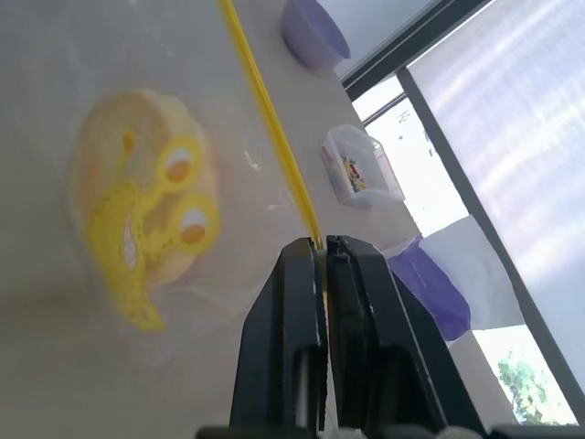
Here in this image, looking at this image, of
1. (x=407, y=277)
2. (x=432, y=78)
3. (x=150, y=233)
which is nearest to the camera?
(x=150, y=233)

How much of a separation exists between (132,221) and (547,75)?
2.751 ft

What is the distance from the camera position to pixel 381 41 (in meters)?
0.81

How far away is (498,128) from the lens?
745mm

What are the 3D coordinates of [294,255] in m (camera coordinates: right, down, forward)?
(0.002, 0.008, 0.081)

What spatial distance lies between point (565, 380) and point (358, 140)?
557mm

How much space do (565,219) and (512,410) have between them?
0.35 meters

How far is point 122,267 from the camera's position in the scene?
0.554 ft

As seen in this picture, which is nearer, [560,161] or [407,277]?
[407,277]

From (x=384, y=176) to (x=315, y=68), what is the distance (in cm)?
20.0

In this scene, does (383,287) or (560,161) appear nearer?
(383,287)

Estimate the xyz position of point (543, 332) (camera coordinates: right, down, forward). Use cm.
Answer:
(46.1, 20.0, 64.5)

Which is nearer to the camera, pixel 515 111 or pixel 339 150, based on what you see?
pixel 339 150

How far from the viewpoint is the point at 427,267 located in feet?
1.22

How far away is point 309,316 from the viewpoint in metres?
0.07

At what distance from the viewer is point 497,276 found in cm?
35.7

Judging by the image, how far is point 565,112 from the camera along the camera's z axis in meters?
0.68

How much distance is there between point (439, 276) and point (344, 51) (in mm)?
395

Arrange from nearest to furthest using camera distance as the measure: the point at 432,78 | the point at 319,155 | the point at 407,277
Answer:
the point at 407,277 < the point at 319,155 < the point at 432,78

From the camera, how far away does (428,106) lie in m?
0.83

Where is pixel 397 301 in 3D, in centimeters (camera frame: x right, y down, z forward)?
(2.1, 1.5, 6.8)

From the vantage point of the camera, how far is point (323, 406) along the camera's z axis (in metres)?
0.07

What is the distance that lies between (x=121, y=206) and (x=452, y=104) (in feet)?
2.68
